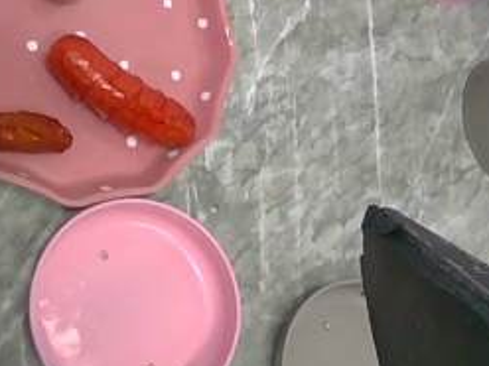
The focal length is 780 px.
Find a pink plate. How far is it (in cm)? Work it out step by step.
Pixel: (135, 286)
Edges: (30, 310), (239, 310)
Span in the image = 239 - 30 = 209 px
Real span ≈ 11.0 cm
Depth = focal length · real span / span in the image = 780 · 11.0 / 209 = 41.1 cm
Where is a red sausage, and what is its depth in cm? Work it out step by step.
Pixel: (139, 109)
Edges: (52, 49), (186, 142)
Span in the image = √((186 - 52)² + (142 - 49)²) = 163 px
Real span ≈ 9.0 cm
Depth = focal length · real span / span in the image = 780 · 9.0 / 163 = 43.1 cm
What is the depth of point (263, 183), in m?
0.486
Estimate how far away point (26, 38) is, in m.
0.412
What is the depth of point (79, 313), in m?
0.401
